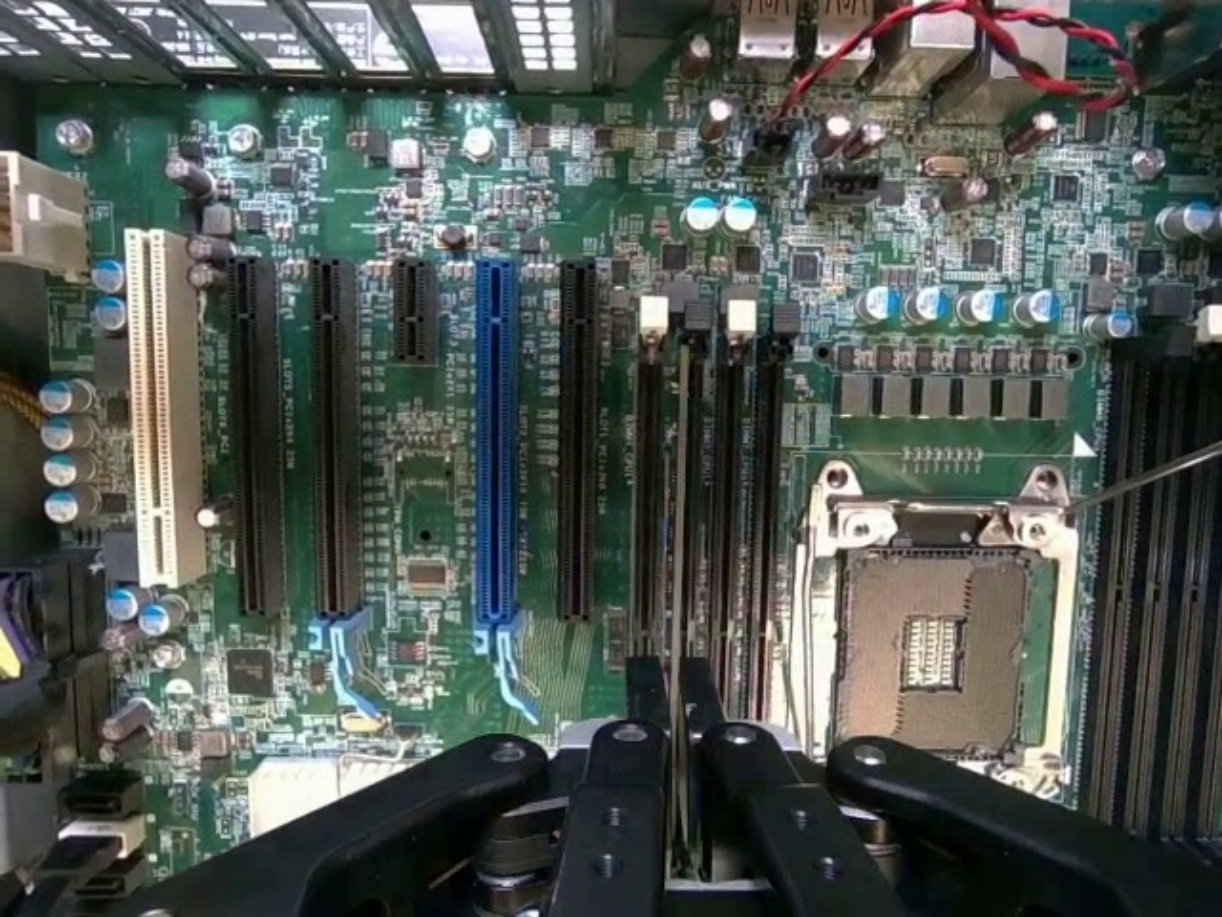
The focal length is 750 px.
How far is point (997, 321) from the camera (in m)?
0.195
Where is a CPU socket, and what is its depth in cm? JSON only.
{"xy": [936, 631], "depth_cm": 20.2}
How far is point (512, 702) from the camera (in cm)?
18.5
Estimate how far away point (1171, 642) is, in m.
0.204
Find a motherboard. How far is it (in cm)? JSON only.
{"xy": [442, 478], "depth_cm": 19.8}
